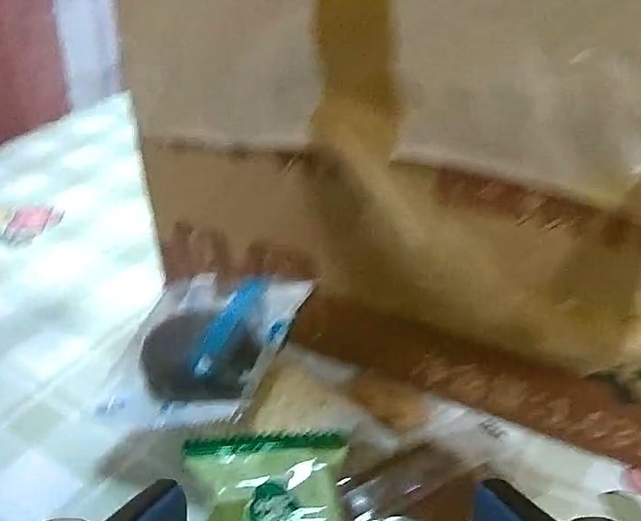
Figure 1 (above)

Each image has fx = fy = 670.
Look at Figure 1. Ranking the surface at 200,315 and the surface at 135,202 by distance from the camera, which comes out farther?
the surface at 135,202

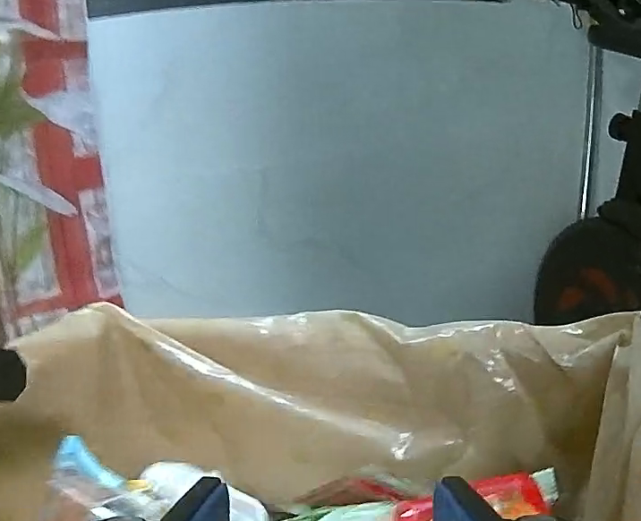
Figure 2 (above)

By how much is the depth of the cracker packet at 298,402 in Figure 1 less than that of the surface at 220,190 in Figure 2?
960 millimeters

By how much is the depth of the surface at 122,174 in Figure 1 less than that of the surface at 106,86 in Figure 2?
578 millimeters

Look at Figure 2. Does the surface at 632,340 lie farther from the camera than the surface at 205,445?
no

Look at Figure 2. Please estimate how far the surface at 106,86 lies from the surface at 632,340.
996 millimeters

